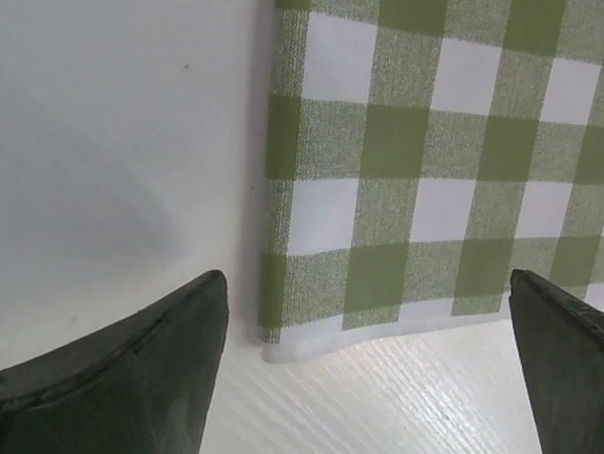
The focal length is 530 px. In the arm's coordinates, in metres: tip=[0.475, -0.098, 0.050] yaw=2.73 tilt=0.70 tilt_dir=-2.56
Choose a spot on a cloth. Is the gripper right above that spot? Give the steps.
Cloth: pixel (546, 82)
Where the gripper would land: (327, 246)
Error right in the image: about 0.091 m
Error up in the image: about 0.051 m
Image right, in the arm's axes = (cos(yaw), sin(yaw)) = (cos(2.73), sin(2.73)) = (-0.916, 0.400)
Image up, in the arm's axes = (-sin(yaw), cos(yaw)) = (-0.400, -0.916)
Move = error right * image right + error up * image up = 0.091 * (-0.916, 0.400) + 0.051 * (-0.400, -0.916) = (-0.104, -0.010) m
New position = tip + move = (0.475, -0.098) + (-0.104, -0.010) = (0.371, -0.108) m
Length of the move = sqrt((-0.104)^2 + (-0.010)^2) = 0.104 m
Lined up (within 0.02 m)? 0.104 >= 0.02, so no
